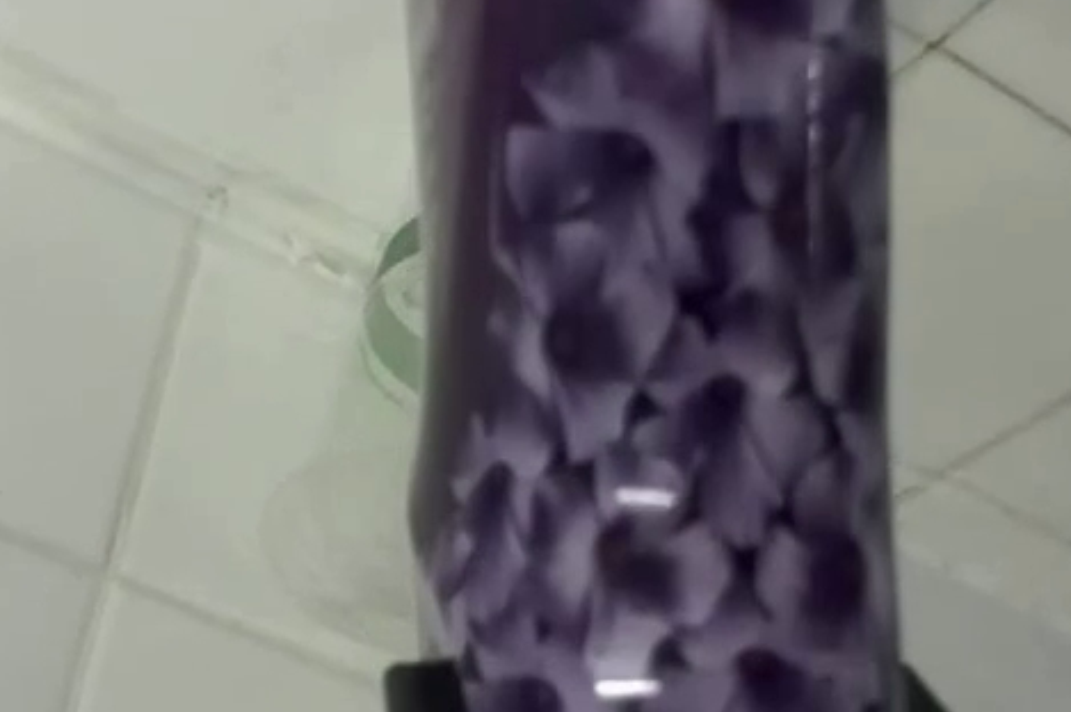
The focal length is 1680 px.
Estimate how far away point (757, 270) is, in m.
0.136
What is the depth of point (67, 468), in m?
0.378
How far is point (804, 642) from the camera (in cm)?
14.0
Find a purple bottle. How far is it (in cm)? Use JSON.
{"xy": [647, 7], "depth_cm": 13.4}
